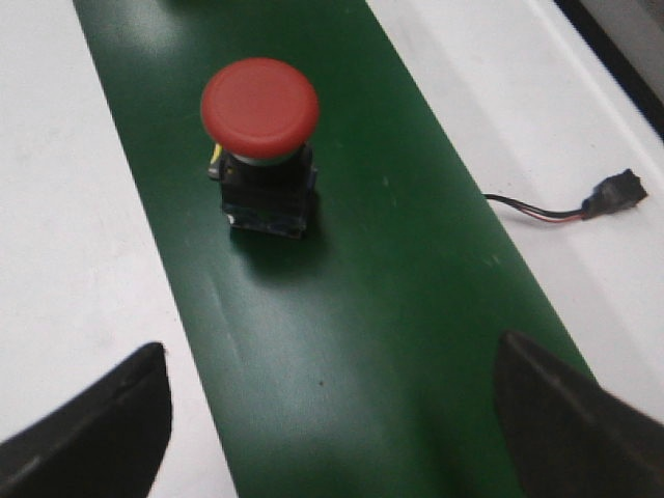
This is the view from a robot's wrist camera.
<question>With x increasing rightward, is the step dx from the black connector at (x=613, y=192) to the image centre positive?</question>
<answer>No.</answer>
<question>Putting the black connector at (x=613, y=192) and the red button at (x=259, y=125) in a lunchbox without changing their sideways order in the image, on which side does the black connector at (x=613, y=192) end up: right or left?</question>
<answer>Right.</answer>
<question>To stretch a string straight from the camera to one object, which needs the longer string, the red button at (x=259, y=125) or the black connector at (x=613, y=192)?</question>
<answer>The black connector.</answer>
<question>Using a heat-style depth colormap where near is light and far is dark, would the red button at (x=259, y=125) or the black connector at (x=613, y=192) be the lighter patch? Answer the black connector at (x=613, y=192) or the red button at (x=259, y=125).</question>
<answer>The red button.</answer>
